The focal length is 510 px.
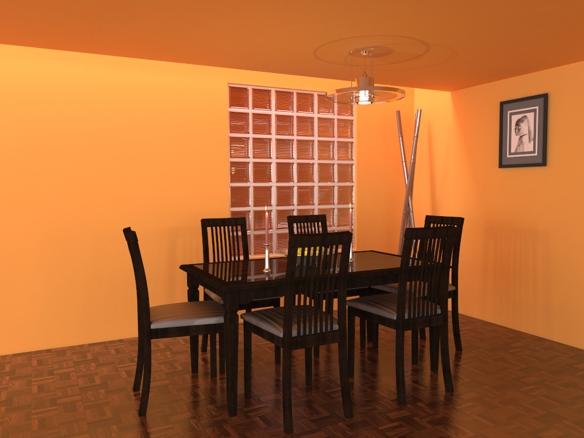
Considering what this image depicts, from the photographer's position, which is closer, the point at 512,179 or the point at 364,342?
the point at 364,342

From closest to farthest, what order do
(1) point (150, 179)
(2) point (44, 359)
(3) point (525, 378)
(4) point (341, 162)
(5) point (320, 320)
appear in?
1. (5) point (320, 320)
2. (3) point (525, 378)
3. (2) point (44, 359)
4. (1) point (150, 179)
5. (4) point (341, 162)

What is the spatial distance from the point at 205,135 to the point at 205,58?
28.2 inches

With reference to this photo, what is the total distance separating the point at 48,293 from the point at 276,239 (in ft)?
5.16

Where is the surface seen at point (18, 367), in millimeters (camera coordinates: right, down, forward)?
(-1509, 820, 2791)

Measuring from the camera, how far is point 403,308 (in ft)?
7.52

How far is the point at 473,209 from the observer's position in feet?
12.3

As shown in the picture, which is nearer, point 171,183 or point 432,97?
point 171,183

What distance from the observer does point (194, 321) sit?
88.2 inches

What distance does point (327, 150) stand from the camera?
3.95m

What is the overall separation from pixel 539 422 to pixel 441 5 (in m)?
1.76

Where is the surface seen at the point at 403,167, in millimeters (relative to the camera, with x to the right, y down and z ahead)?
(874, -404, 3963)

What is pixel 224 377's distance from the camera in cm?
262

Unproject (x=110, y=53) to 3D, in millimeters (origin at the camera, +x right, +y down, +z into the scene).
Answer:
(-984, -898, 2740)

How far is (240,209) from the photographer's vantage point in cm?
365

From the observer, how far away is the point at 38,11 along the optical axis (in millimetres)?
2083

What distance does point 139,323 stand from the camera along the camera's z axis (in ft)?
7.83

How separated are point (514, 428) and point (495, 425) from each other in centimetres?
7

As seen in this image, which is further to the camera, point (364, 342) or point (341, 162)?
point (341, 162)

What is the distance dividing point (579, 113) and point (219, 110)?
2280mm

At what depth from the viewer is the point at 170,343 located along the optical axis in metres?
3.21

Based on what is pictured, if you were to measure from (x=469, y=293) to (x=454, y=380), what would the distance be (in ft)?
4.55

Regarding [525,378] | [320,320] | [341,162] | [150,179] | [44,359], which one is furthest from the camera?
[341,162]
